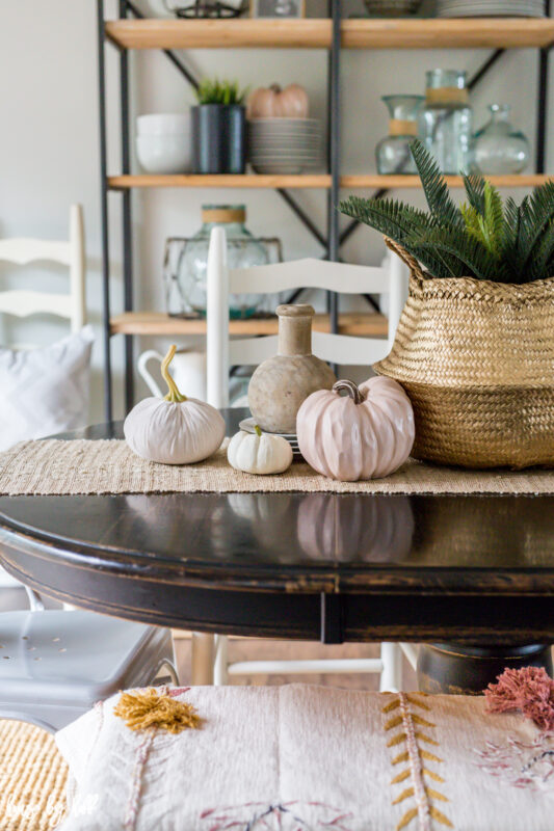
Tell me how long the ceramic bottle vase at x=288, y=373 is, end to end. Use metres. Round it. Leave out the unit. 0.2
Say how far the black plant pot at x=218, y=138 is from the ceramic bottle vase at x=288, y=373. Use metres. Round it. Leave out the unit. 1.5
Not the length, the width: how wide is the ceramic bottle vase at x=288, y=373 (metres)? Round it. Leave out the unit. 0.1
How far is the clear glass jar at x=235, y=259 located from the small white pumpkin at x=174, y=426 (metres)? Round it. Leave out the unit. 1.6
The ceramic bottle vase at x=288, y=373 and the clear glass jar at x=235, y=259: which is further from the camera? clear glass jar
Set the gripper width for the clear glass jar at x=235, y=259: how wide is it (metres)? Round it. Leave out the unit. 0.3
